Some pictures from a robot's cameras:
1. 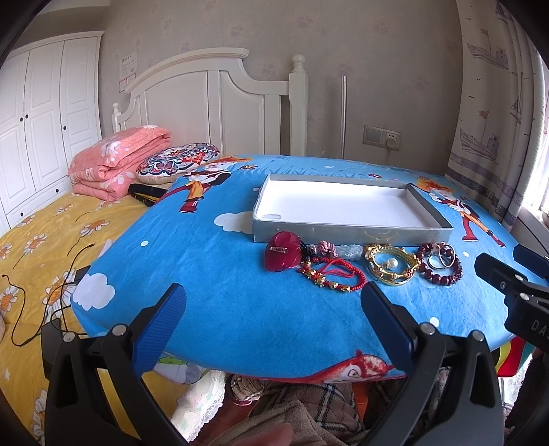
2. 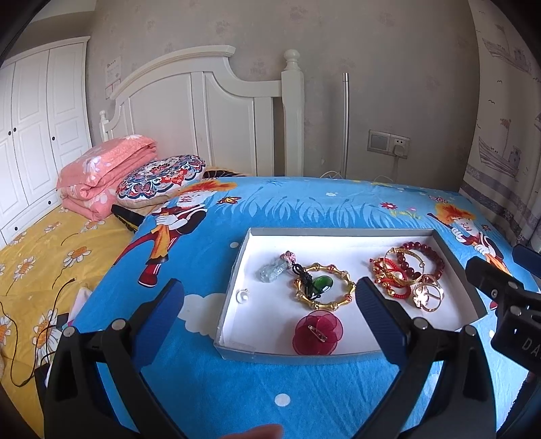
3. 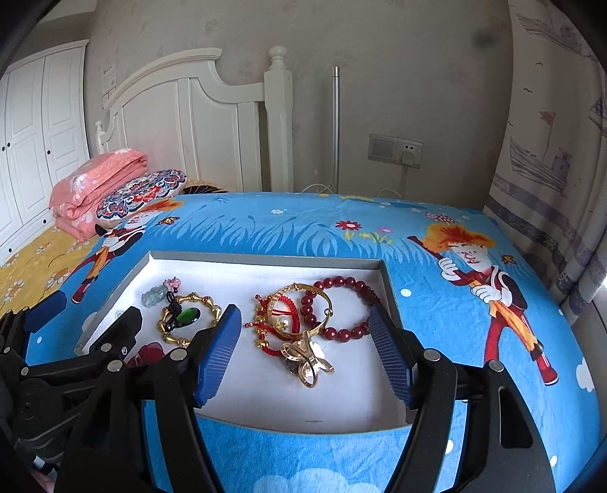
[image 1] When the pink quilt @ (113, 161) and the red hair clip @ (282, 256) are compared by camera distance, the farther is the pink quilt.
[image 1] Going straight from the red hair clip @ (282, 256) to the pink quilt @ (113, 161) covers 97.5 cm.
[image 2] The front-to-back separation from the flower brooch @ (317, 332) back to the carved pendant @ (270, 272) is 7.6 cm.
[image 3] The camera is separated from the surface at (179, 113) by 77.7 cm.
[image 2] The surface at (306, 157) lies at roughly 83.8 cm from the camera.
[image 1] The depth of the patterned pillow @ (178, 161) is 70.0 cm.
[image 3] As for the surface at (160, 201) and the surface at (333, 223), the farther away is the surface at (160, 201).
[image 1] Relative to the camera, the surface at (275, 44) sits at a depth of 72.7 cm.
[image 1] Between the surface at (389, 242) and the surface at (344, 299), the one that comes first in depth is the surface at (344, 299).
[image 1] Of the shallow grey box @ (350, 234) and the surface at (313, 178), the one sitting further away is the surface at (313, 178).
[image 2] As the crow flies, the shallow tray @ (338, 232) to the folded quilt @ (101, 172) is 98.2 cm.
